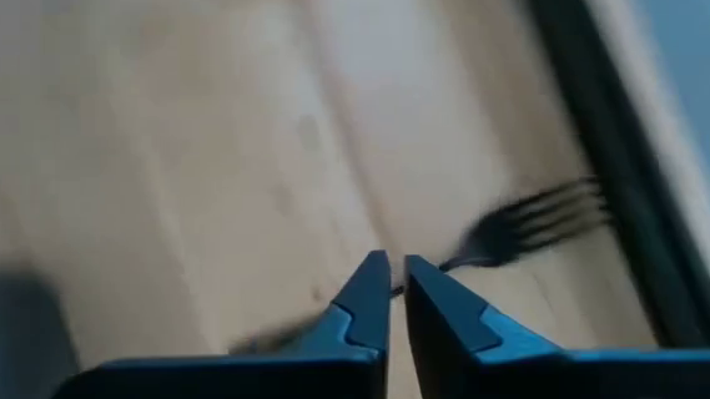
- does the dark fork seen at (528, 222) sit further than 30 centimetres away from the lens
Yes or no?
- no
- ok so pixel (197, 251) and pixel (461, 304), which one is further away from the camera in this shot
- pixel (197, 251)
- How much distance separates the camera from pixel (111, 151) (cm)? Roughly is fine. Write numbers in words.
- nineteen centimetres
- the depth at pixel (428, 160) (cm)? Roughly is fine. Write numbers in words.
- eighteen centimetres
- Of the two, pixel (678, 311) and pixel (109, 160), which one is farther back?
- pixel (109, 160)
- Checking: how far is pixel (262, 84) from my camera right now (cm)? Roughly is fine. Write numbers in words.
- eighteen centimetres
